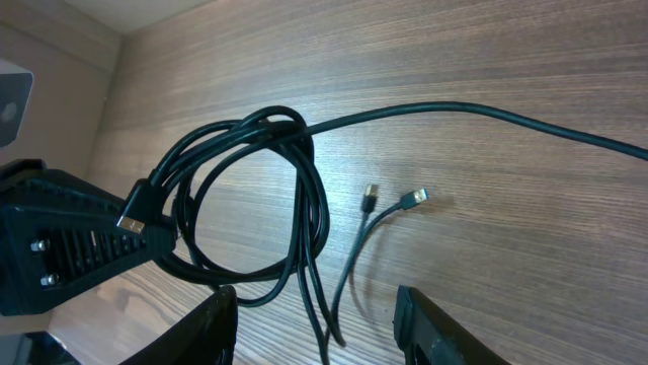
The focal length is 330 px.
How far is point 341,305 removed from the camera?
0.388 m

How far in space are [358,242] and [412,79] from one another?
20.5cm

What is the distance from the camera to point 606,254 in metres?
0.267

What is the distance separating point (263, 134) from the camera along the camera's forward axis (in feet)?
0.613

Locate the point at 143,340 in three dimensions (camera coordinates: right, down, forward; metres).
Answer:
(-0.319, 0.284, 0.585)

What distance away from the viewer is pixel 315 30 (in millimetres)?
498

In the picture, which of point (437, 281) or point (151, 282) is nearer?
point (437, 281)

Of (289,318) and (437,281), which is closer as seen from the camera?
(437,281)

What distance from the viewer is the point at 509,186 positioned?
0.316 metres

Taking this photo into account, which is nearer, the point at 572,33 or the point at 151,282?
the point at 572,33

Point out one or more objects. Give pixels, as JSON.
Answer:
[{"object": "single cord", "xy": [486, 113]}]

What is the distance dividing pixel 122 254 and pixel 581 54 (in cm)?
40.8

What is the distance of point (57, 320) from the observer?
0.784 metres

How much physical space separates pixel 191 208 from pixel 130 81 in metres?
0.782

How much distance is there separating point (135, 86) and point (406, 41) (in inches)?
26.99

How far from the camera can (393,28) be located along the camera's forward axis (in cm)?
42.2

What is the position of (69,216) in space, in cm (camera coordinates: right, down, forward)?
(-12.6, 1.7, 16.2)

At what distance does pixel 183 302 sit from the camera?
543 millimetres
